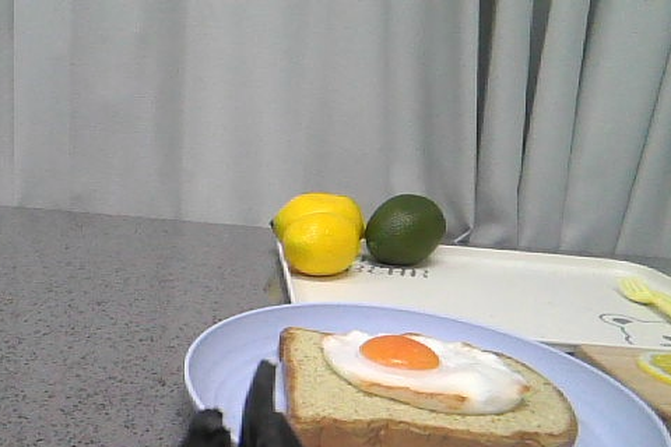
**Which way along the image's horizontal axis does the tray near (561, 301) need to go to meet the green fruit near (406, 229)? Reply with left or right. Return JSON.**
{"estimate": "left"}

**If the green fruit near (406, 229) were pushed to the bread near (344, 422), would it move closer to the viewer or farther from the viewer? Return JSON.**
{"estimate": "closer"}

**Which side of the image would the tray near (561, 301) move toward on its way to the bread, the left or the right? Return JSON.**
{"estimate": "left"}

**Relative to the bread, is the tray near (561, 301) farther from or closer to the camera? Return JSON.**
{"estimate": "farther"}

